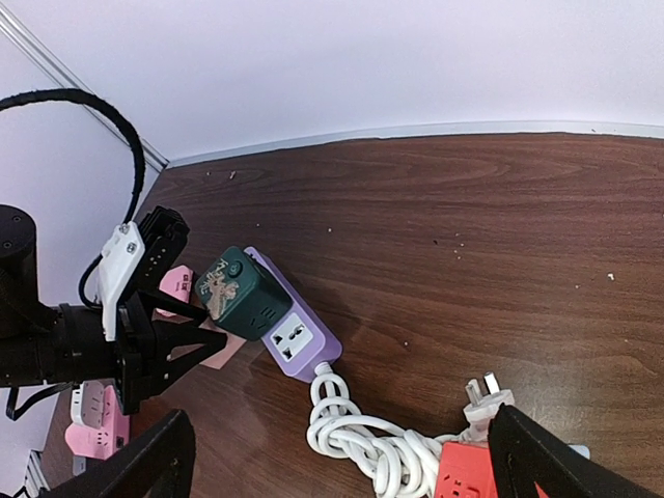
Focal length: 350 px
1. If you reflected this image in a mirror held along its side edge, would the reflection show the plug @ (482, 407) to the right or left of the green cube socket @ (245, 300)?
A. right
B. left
B
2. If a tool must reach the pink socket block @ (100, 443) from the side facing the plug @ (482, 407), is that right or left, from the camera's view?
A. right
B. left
A
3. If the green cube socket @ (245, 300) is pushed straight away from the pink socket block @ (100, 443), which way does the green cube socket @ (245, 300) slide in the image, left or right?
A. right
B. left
A
